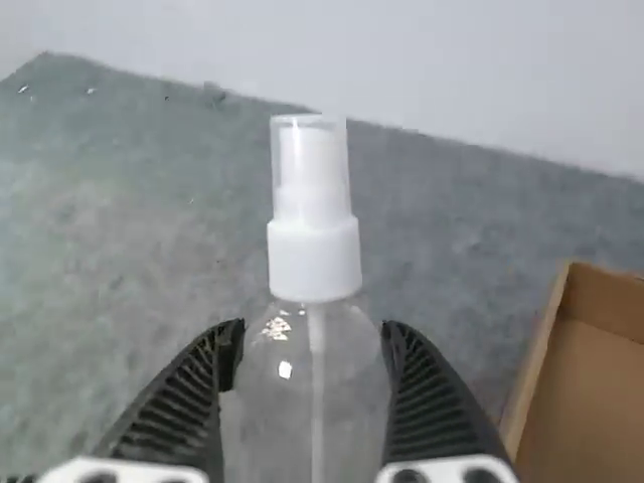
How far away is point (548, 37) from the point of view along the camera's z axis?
41.7 cm

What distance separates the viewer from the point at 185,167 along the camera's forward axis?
0.458 metres

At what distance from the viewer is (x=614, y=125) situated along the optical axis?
44.1 cm

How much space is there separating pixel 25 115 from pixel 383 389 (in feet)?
1.947

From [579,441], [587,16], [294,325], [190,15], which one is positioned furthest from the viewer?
[190,15]

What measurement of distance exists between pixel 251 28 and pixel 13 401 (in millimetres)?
438

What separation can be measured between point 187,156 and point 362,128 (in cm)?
19.1

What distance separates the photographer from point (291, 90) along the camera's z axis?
55.6 centimetres

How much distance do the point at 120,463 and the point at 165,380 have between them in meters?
0.025

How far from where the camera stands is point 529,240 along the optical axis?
0.391 metres

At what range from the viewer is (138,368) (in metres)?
0.313

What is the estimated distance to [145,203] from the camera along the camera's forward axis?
42.4cm

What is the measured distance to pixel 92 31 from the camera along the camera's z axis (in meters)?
0.626

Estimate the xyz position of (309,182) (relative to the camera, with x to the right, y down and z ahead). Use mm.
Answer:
(-5, -15, 111)

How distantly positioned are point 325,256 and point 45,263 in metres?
0.356

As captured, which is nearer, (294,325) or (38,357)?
(294,325)

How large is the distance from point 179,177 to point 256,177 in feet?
0.249

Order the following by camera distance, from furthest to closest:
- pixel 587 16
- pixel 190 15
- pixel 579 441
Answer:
pixel 190 15 → pixel 587 16 → pixel 579 441

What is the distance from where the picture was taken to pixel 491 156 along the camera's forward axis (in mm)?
466

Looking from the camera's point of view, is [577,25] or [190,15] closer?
[577,25]

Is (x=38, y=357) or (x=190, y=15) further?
(x=190, y=15)

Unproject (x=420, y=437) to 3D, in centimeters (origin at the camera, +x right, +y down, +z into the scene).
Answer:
(1.7, 3.7, 8.6)

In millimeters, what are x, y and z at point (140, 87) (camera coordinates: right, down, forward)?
(-237, -193, 567)
